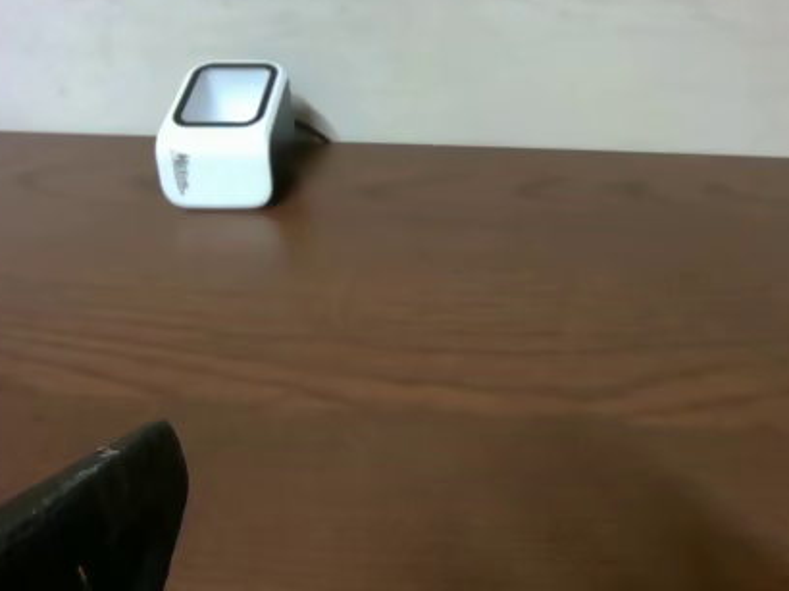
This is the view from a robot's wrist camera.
gripper pushed 830 mm where it points... still short of the white box-shaped scanner? Write 1 for yes and 0 for no. 0
With respect to the gripper, is the white box-shaped scanner located on the left or on the right? Left
